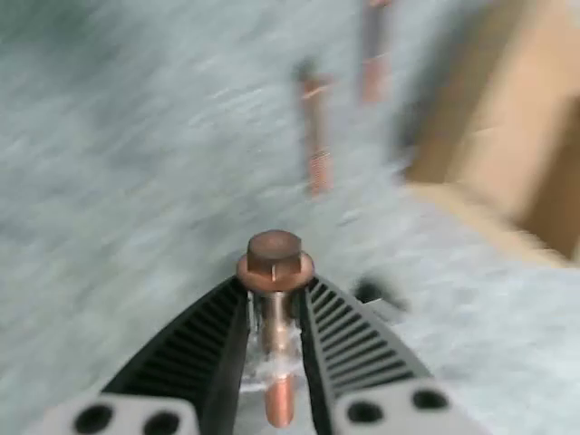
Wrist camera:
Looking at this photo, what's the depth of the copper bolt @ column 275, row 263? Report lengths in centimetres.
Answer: 10.7 cm
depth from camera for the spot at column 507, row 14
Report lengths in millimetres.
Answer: 301 mm
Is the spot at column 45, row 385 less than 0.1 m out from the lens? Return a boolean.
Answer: false
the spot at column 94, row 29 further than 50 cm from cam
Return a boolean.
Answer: false
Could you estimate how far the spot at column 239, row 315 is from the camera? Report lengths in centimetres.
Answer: 10.8 cm
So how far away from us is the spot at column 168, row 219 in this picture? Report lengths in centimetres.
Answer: 23.2 cm
